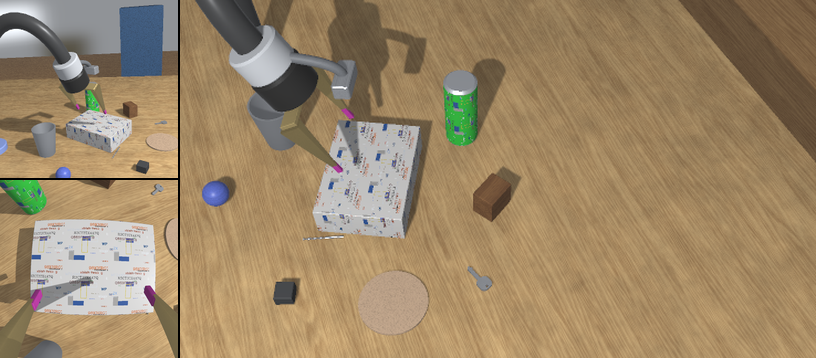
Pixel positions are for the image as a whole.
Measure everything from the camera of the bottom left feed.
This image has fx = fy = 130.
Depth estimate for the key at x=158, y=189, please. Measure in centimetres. 23.0 centimetres
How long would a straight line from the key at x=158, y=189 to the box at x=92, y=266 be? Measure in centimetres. 24.7 centimetres
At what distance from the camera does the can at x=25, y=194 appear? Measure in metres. 0.158 metres
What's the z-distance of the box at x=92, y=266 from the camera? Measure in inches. 6.7 inches
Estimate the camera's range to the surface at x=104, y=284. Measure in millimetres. 169 millimetres
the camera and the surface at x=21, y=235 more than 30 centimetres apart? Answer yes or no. no
